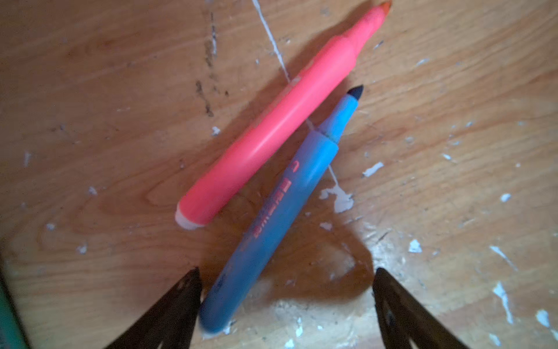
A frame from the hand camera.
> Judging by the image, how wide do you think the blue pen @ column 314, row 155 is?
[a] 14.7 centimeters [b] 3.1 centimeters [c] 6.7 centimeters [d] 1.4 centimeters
d
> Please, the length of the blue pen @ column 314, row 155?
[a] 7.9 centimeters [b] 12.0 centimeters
b
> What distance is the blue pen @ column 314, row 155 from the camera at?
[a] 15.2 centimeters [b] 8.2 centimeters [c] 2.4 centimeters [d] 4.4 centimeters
b
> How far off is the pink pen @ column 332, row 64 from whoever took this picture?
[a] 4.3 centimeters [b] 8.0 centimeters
b
